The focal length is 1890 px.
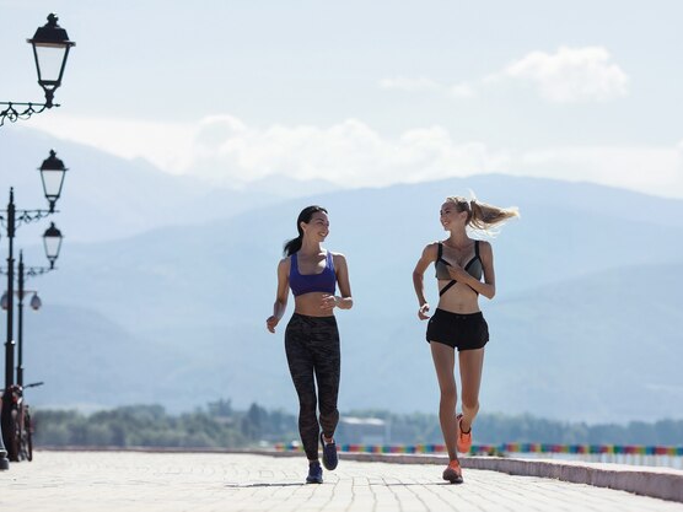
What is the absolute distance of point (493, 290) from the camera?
1494 cm

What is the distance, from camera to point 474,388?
15148 mm

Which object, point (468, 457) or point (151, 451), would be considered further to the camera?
point (151, 451)

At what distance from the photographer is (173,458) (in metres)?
40.2

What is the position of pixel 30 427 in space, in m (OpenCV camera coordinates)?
(-5.48, 3.03, 33.28)

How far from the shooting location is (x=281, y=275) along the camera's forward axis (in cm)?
1516

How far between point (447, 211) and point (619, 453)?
25.2 meters

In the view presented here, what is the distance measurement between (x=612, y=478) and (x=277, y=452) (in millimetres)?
33618

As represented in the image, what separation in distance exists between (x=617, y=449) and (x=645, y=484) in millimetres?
27439

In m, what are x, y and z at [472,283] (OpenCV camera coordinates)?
(1.03, 0.21, 14.84)

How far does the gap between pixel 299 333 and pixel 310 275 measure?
47cm

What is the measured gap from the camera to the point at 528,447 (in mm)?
47497

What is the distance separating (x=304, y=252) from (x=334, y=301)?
0.65 meters

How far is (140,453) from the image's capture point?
5529cm

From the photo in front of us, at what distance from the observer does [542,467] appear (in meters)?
17.0

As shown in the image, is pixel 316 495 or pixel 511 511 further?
pixel 316 495

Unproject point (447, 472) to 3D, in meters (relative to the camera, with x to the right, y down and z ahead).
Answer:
(0.86, 1.74, 15.23)

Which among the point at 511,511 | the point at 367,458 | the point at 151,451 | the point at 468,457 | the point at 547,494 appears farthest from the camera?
the point at 151,451

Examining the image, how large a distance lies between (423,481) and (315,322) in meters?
2.08

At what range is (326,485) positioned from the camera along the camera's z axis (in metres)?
15.3

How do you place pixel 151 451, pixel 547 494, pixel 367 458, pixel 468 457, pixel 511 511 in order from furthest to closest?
pixel 151 451, pixel 367 458, pixel 468 457, pixel 547 494, pixel 511 511

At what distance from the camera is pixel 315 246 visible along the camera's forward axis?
1503 cm
